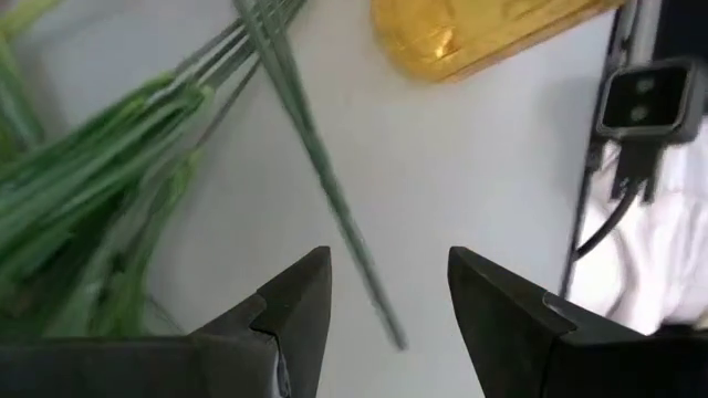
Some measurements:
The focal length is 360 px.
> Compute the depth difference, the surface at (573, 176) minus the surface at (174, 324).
The offset in depth of the surface at (573, 176) relative to the surface at (174, 324) is 107 millimetres.
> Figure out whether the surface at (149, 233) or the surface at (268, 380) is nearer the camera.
The nearer to the camera, of the surface at (268, 380) and the surface at (149, 233), is the surface at (268, 380).
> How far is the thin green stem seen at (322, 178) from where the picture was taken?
Judging by eye, the thin green stem seen at (322, 178) is 159 millimetres from the camera.
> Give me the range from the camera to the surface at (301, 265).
Looking through the camera, the surface at (301, 265) is about 91 millimetres away.
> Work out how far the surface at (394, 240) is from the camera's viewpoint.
Relative to the camera, the surface at (394, 240) sits at a depth of 181 millimetres.
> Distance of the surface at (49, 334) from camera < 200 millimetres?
yes
